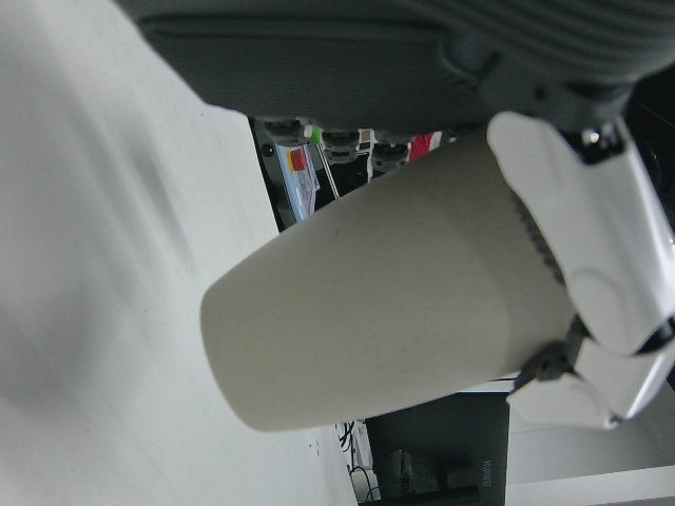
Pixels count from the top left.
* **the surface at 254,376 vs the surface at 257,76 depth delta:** 5 centimetres.
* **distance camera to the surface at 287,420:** 14 centimetres.
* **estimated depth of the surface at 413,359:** 12 centimetres.
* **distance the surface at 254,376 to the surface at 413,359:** 5 centimetres.
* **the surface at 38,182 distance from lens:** 18 centimetres.
